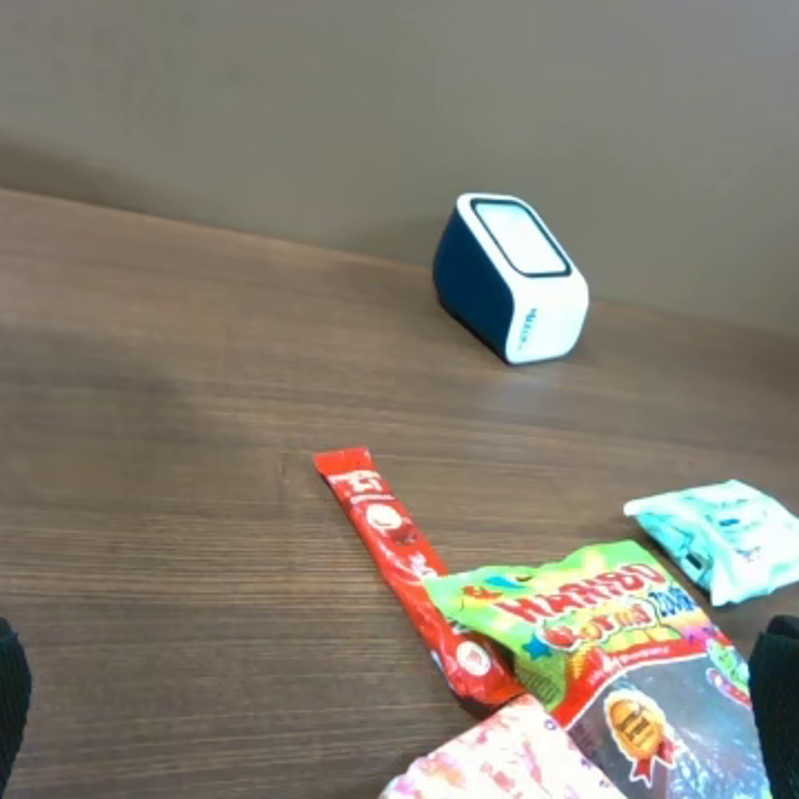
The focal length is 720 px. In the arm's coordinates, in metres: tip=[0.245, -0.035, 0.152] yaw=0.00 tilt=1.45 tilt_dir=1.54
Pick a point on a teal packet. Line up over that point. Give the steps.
Teal packet: at (733, 535)
Spot straight below the gripper: below the image
Gap right in the image ≈ 0.236 m
Gap up in the image ≈ 0.230 m
Image right, in the arm's axes = (cos(yaw), sin(yaw)) = (cos(0.00), sin(0.00)) = (1.000, 0.000)
Image up, in the arm's axes = (-sin(yaw), cos(yaw)) = (0.000, 1.000)
Move = gap right * image right + gap up * image up = 0.236 * (1.000, 0.000) + 0.230 * (0.000, 1.000) = (0.236, 0.230) m
Goal = tip + move = (0.245, -0.035) + (0.236, 0.230) = (0.481, 0.195) m
Distance to move = sqrt(0.236^2 + 0.230^2) = 0.330 m
Lined up before the move (within 0.02 m)? 0.330 >= 0.02, so no
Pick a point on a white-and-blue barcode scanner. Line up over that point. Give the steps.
White-and-blue barcode scanner: at (511, 285)
Spot straight below the gripper: below the image
Gap right in the image ≈ 0.117 m
Gap up in the image ≈ 0.419 m
Image right, in the arm's axes = (cos(yaw), sin(yaw)) = (cos(0.00), sin(0.00)) = (1.000, 0.000)
Image up, in the arm's axes = (-sin(yaw), cos(yaw)) = (0.000, 1.000)
Move = gap right * image right + gap up * image up = 0.117 * (1.000, 0.000) + 0.419 * (0.000, 1.000) = (0.117, 0.419) m
Goal = tip + move = (0.245, -0.035) + (0.117, 0.419) = (0.362, 0.384) m
Distance to move = sqrt(0.117^2 + 0.419^2) = 0.435 m
Lined up before the move (within 0.02 m)? 0.435 >= 0.02, so no
